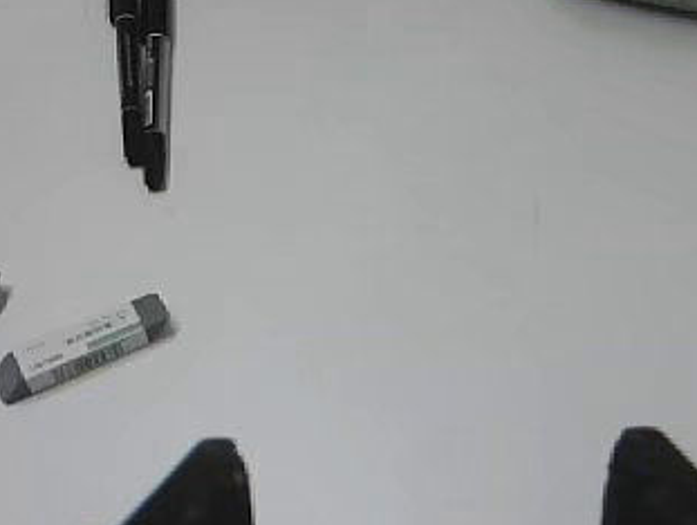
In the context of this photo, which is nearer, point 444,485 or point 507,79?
point 444,485

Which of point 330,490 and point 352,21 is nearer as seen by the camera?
point 330,490

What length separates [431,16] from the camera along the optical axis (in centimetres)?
51.6

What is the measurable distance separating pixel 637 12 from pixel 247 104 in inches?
7.30

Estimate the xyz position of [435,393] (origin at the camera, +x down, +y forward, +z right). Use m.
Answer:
(0.046, 0.385, 0.031)

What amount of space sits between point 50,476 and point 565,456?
17.3 cm

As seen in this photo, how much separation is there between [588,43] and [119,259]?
228 mm

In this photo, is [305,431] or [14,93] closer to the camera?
[305,431]

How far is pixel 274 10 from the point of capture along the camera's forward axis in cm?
52.6

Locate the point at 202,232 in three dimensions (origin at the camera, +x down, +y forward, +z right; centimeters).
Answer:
(-1.2, 44.2, -5.7)

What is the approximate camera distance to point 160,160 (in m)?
0.46

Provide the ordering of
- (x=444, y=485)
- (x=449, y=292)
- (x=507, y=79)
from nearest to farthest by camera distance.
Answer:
(x=444, y=485)
(x=449, y=292)
(x=507, y=79)

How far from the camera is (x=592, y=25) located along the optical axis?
50.4 centimetres

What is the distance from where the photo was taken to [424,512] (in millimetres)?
357

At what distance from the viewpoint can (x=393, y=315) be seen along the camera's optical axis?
40.8cm

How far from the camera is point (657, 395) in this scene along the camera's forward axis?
0.38m

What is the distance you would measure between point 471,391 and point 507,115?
0.14 metres

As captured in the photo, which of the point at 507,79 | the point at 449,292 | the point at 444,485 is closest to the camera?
the point at 444,485

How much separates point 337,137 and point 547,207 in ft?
0.32

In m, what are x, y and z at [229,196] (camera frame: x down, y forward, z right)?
(-0.027, 0.453, -0.048)

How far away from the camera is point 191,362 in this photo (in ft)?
1.32

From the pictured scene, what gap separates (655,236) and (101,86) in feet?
0.82

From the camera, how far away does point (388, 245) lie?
1.409 ft
